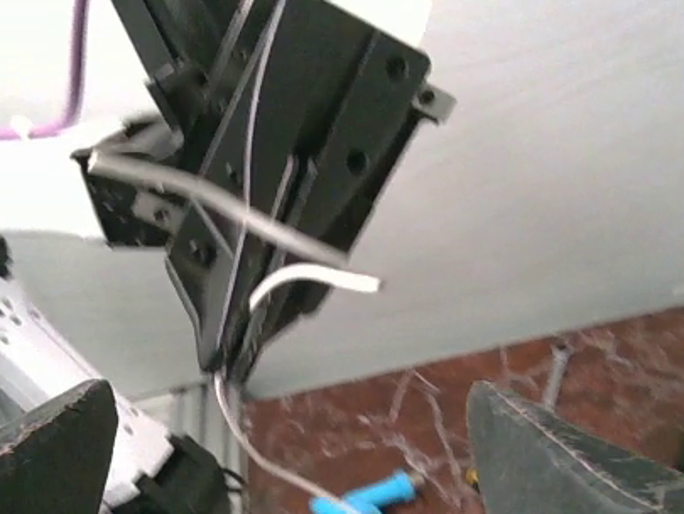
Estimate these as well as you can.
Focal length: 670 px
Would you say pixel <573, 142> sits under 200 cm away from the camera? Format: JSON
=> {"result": true}
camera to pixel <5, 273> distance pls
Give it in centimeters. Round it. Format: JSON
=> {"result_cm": 49}
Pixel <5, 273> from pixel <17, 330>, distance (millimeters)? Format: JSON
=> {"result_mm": 49}
